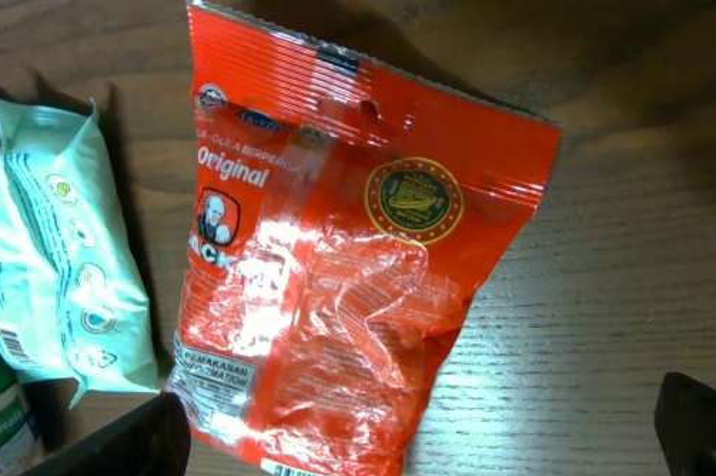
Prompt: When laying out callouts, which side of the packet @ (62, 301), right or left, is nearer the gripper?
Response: right

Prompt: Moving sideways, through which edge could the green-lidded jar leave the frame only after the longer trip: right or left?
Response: right

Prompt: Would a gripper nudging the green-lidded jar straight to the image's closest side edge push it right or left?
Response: left

